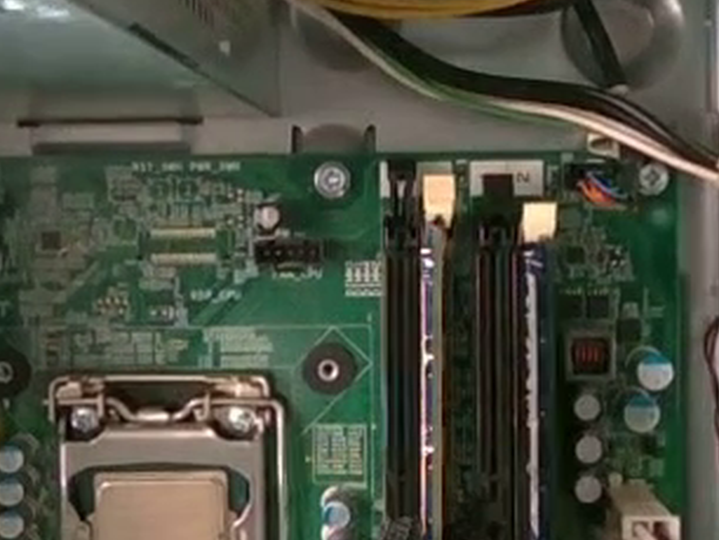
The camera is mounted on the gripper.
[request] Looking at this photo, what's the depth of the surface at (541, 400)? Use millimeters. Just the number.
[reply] 197
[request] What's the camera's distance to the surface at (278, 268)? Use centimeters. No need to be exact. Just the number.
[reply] 21
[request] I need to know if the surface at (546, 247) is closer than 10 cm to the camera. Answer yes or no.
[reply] No.
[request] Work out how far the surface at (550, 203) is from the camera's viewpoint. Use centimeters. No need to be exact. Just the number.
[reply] 21
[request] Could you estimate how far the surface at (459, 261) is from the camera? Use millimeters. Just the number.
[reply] 204
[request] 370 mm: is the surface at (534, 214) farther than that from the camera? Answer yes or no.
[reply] No.
